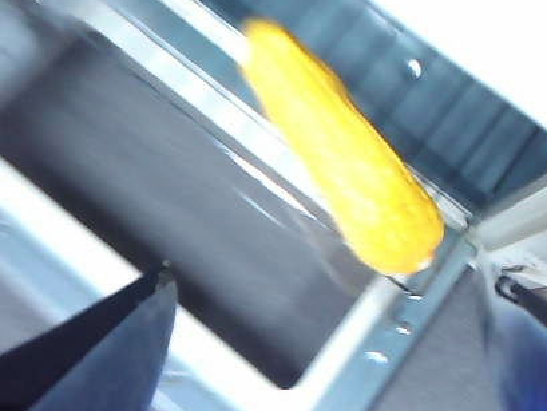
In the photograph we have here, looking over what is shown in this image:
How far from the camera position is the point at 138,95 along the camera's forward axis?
1.233ft

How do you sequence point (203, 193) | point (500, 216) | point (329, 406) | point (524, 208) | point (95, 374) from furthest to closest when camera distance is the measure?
point (203, 193)
point (329, 406)
point (500, 216)
point (524, 208)
point (95, 374)

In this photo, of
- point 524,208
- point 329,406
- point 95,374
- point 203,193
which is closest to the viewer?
point 95,374

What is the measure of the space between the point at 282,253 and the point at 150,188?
0.088 meters

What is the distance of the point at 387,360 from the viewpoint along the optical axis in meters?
0.348

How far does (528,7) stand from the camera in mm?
166

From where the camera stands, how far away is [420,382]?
346mm

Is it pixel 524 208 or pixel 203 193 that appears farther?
pixel 203 193

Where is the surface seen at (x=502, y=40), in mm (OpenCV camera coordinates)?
(65, -47, 165)

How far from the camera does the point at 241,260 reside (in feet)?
1.180

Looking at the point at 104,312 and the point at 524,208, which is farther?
the point at 524,208

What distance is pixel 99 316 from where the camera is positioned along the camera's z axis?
10.5 centimetres

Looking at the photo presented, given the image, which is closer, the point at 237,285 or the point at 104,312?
the point at 104,312

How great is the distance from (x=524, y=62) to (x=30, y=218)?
0.293 metres

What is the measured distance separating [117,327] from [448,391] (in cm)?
28.8

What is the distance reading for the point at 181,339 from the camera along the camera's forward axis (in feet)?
1.101

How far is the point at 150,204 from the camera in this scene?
1.198 ft

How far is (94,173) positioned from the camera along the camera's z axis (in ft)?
1.207

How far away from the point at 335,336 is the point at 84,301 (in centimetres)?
14.2

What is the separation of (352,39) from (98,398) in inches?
11.86

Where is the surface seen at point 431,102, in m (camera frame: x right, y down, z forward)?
(0.093, -0.061, 0.345)

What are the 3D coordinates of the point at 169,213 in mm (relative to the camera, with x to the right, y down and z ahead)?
(-61, 4, 364)

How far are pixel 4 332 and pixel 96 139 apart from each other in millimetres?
117
